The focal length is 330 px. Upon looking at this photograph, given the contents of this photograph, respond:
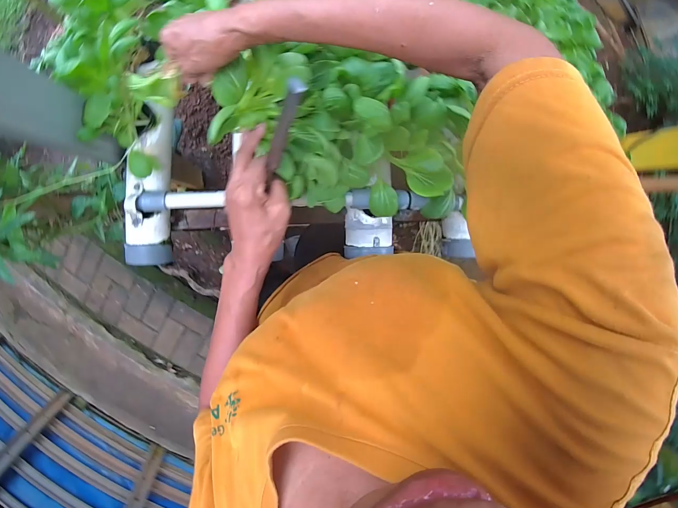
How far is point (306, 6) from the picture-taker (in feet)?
0.616

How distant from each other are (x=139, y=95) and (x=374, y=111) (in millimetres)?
268

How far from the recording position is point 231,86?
0.294m

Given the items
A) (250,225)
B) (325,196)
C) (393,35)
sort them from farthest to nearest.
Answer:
(325,196), (250,225), (393,35)

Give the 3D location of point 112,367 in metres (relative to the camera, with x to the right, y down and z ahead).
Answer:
(-1.133, 0.605, 1.290)

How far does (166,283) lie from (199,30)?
140.6cm

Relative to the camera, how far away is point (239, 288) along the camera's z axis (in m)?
0.347

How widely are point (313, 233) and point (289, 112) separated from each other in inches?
18.25

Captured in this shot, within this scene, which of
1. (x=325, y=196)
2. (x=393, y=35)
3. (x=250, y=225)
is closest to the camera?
(x=393, y=35)

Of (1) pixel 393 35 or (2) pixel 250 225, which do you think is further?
(2) pixel 250 225

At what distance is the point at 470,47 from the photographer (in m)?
0.174

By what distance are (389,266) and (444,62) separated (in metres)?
0.168

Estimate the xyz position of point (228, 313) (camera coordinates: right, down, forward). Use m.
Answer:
(-0.124, 0.069, 0.349)

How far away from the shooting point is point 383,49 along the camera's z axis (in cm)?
20.3

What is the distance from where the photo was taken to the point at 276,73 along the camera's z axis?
1.084ft

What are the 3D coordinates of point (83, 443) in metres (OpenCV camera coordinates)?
(-1.191, 0.960, 1.006)

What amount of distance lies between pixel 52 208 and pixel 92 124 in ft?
0.547

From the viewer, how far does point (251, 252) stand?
0.342 meters

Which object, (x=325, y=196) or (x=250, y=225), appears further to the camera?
(x=325, y=196)

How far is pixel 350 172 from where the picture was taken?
405mm

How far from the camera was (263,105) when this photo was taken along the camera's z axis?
379 millimetres

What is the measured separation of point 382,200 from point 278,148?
0.175 m
